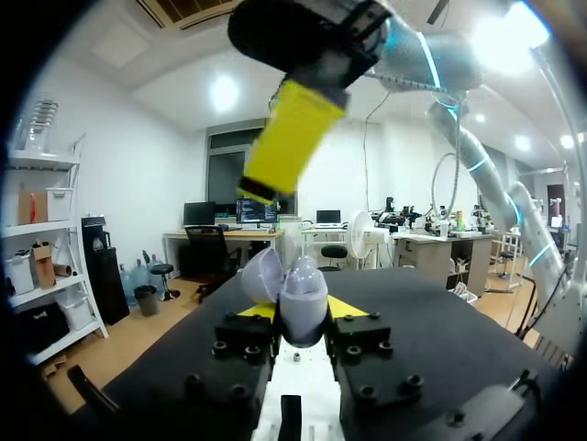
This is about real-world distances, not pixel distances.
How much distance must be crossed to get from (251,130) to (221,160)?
76.0cm

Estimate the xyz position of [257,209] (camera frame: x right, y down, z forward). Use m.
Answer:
(-0.602, -0.196, 2.543)

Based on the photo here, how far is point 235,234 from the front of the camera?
2.178 meters

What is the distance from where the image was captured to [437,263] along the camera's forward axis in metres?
1.329

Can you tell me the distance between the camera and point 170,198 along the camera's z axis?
7.825 ft

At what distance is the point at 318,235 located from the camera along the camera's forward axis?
2.515m

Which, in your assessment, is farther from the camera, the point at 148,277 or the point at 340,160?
the point at 340,160

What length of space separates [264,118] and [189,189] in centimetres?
173.6

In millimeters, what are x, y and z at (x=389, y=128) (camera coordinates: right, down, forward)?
(1458, -1611, 2708)

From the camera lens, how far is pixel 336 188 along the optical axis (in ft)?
9.589

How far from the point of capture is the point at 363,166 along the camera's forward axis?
112.74 inches

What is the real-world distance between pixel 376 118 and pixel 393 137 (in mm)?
412

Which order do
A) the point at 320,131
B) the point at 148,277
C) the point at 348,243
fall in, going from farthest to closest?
the point at 148,277 > the point at 348,243 > the point at 320,131

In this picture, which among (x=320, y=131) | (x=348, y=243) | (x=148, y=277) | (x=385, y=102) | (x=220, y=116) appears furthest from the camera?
(x=220, y=116)

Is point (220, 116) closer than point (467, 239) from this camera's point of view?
No

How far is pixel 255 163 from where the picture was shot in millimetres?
72

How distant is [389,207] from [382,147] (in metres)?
1.349

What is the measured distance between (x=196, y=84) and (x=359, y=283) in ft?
8.405

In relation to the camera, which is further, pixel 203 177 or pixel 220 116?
pixel 203 177

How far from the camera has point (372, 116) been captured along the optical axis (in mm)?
2630

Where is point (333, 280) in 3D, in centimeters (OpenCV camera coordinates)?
(10.2, 18.3, 60.9)

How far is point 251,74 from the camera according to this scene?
164.2 centimetres

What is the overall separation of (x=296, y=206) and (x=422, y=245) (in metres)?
2.012
